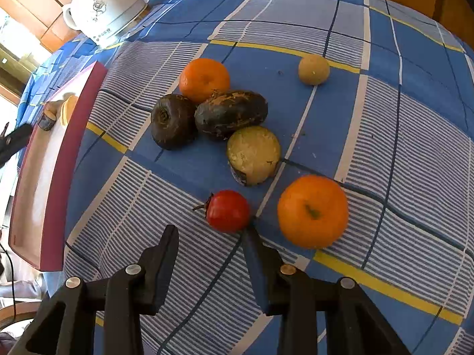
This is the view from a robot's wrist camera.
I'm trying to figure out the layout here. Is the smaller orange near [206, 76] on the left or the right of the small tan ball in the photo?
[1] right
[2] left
2
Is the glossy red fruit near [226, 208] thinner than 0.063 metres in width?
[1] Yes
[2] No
1
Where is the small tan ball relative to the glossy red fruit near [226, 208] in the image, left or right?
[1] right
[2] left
1
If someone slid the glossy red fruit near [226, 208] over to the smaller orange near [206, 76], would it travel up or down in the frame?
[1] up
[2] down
1
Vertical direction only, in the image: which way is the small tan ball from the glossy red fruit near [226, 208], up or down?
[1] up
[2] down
1
